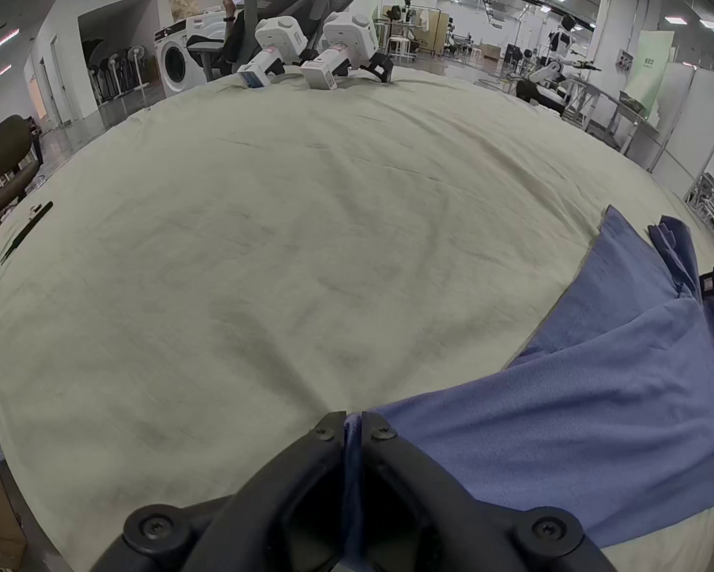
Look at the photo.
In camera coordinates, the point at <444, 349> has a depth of 14 centimeters.
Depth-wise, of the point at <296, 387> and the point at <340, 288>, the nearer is the point at <296, 387>.
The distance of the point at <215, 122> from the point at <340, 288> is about 37 centimeters.
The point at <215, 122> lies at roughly 34 centimeters from the camera.
